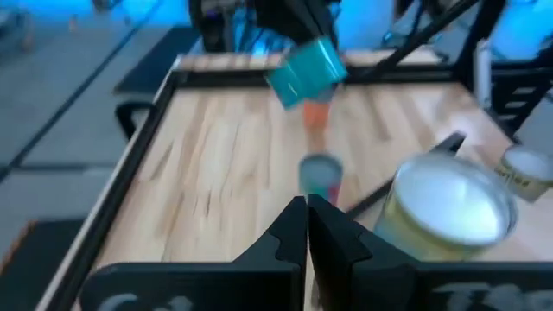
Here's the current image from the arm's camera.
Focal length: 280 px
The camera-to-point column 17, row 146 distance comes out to 75.1 inches.
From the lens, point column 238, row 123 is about 24.5 inches away.
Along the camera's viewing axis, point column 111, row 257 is 15.9 inches out.
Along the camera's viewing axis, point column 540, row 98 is 28.8 inches out.
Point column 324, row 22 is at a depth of 9.9 inches.
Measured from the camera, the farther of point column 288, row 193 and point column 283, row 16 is point column 288, row 193.
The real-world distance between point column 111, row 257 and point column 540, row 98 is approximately 40.7 inches.
